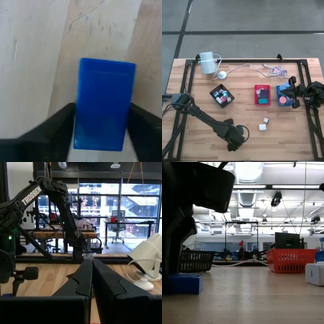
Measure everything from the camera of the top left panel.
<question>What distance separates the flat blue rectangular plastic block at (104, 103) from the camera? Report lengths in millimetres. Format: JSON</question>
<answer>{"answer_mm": 92}</answer>
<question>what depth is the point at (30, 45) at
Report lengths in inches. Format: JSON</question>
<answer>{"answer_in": 3.8}</answer>
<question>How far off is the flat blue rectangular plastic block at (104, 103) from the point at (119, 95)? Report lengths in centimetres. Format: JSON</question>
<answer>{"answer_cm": 1.0}</answer>
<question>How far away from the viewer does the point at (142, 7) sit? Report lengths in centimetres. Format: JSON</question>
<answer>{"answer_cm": 9.0}</answer>
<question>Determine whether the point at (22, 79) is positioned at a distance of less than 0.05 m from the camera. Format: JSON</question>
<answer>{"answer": false}</answer>
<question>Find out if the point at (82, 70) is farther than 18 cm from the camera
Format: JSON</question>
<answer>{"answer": false}</answer>
